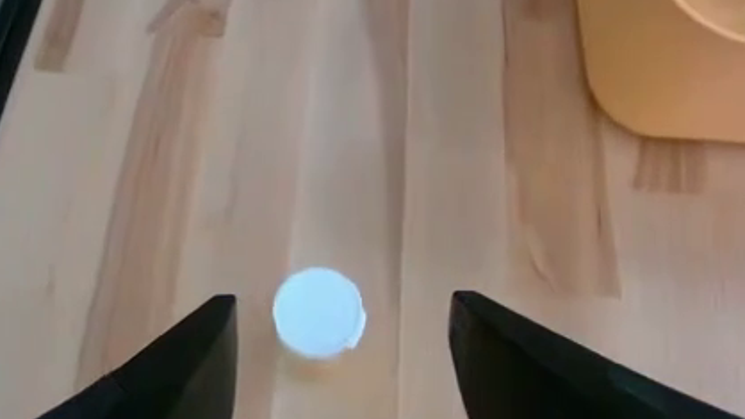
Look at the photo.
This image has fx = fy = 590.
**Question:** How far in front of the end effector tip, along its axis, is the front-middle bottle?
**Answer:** 5.2 cm

